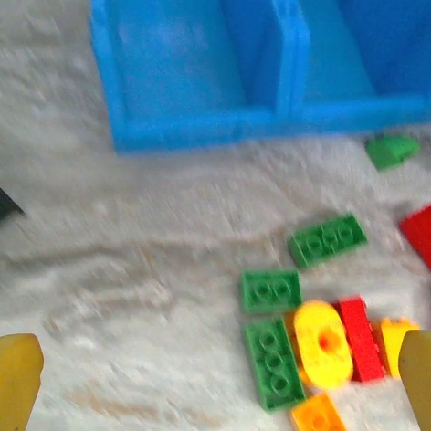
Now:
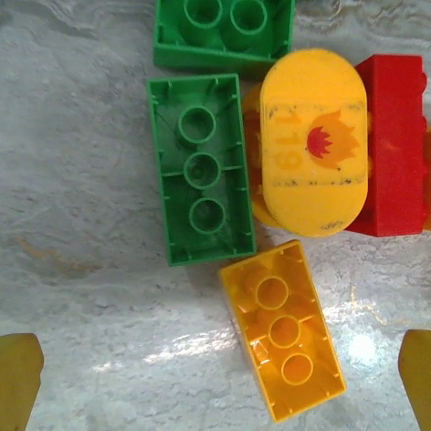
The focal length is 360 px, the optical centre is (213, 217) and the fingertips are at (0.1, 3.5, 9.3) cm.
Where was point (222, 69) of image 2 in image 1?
[272, 311]
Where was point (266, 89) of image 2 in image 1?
[295, 321]
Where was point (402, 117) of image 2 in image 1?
[358, 325]
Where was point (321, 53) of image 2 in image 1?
[316, 301]
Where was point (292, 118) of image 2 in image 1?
[309, 333]
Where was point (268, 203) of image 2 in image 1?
[307, 374]
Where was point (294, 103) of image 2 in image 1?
[309, 326]
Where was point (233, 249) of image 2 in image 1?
[294, 398]
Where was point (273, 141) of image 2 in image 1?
[304, 344]
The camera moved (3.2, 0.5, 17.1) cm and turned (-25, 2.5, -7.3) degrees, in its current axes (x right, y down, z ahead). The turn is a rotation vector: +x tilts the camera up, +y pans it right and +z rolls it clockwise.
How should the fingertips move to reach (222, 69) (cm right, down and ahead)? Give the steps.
Match in image 1: (272, 311)
Lens distortion: small
With the camera's turn undone = (272, 311) rotated by (25, -2.5, 7.3) degrees = (253, 157)
Disparity in y = 157 - 69 = 88 px
Pixels from centre = 157 - 217 = -60 px
Depth = (focal length * move down - pixels from centre * move ahead) / disparity = (360 * 0.5 - (-60) * 17.1) / 88 = (180 - (-1026)) / 88 = 1206 / 88 = 13.7 cm
Right of the camera = (x - centre x) * depth / focal length = (222 - 213) * 13.7 / 360 = 0.3 cm
Down from the camera = (y - centre y) * depth / focal length = (69 - 217) * 13.7 / 360 = -5.6 cm
From the fingertips = (right, down, depth) - fingertips = (0.3, -5.6, 13.7) - (0.1, 3.5, 9.3) = (0.2, -9.1, 4.4) cm
Between the fingers? no
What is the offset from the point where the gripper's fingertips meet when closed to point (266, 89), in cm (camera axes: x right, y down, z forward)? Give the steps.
Match in image 1: (295, 321)
Lens distortion: small
With the camera's turn undone = (295, 321) rotated by (25, -2.5, 7.3) degrees = (273, 169)
Disparity in y = 169 - 89 = 80 px
Pixels from centre = 169 - 217 = -48 px
Depth = (focal length * move down - pixels from centre * move ahead) / disparity = (360 * 0.5 - (-48) * 17.1) / 80 = (180 - (-820.8)) / 80 = 1000.8 / 80 = 12.5 cm
Right of the camera = (x - centre x) * depth / focal length = (266 - 213) * 12.5 / 360 = 1.8 cm
Down from the camera = (y - centre y) * depth / focal length = (89 - 217) * 12.5 / 360 = -4.4 cm
From the fingertips = (right, down, depth) - fingertips = (1.8, -4.4, 12.5) - (0.1, 3.5, 9.3) = (1.7, -7.9, 3.2) cm
Between the fingers? no
